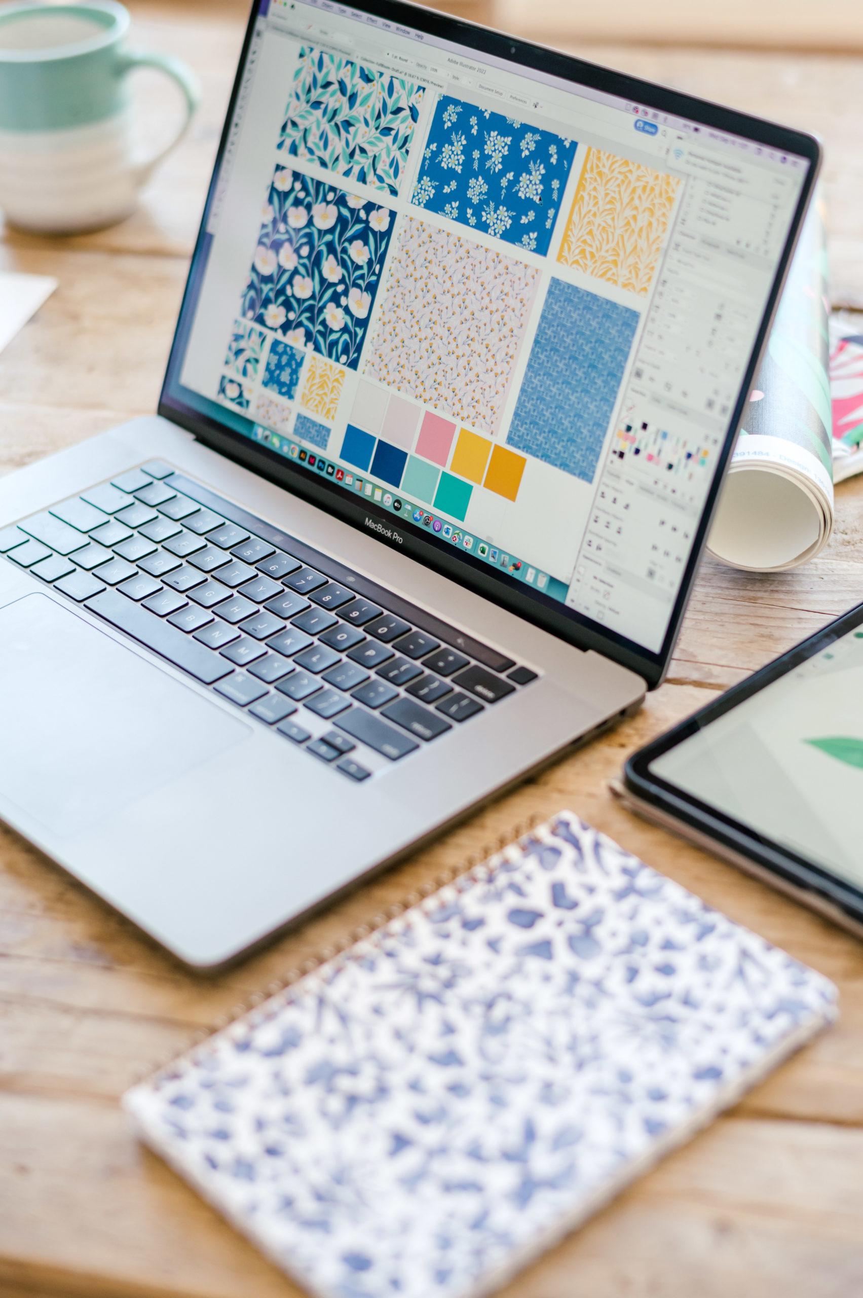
depth of the keyboard key at <376, 733>
Options: 154.4 centimetres | 76.8 centimetres
76.8 centimetres
distance from the keyboard key at <376, 733> to the notebook spiral binding at <348, 941>?
Options: 10.2 centimetres | 5.6 centimetres
10.2 centimetres
How far is the notebook spiral binding from me, looking through this camera?
Options: 100.9 centimetres | 70.1 centimetres
70.1 centimetres
